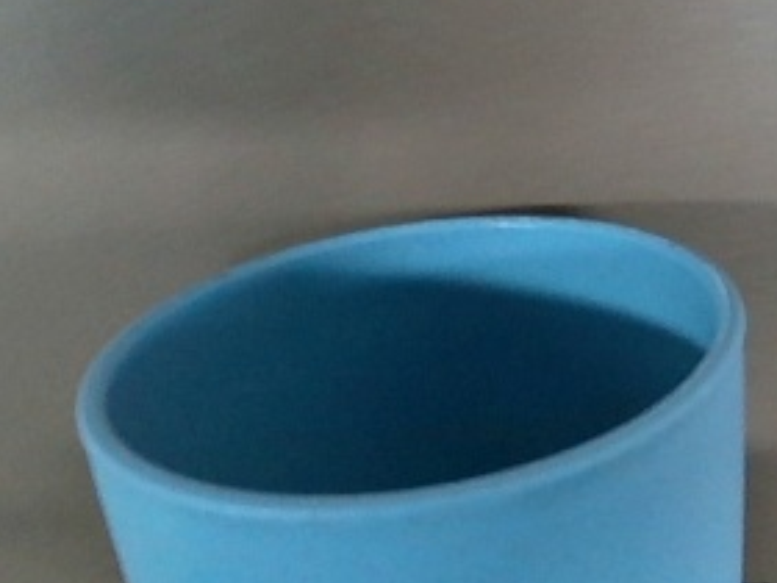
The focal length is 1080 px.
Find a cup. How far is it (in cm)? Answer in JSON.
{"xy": [423, 465], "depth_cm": 16.3}
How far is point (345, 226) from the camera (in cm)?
17.5
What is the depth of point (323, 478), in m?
0.15
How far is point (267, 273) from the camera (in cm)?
14.8
